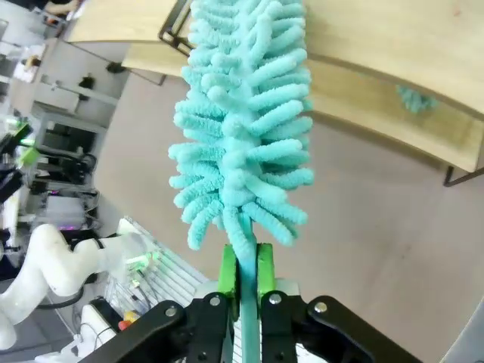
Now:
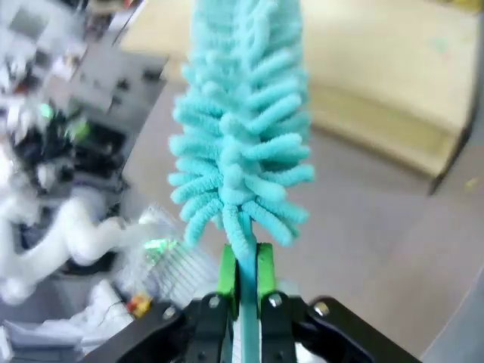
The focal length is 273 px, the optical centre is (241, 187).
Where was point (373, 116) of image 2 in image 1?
[390, 105]
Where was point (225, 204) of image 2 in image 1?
moved
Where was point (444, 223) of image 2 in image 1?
[463, 218]
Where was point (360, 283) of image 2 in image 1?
[375, 290]
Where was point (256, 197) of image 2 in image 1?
moved
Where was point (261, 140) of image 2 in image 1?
moved
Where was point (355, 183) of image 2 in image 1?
[363, 179]
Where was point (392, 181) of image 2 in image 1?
[405, 173]
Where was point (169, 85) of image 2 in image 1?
[133, 76]
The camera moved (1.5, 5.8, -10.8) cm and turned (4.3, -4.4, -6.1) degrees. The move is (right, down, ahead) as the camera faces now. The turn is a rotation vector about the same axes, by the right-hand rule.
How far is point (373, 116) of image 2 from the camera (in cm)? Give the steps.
Match in image 1: (390, 105)
Lens distortion: too large to triangulate
Depth ≈ 44.0 cm
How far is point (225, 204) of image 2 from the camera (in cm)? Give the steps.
Match in image 1: it moved, so can't triangulate
Depth ≈ 12.0 cm
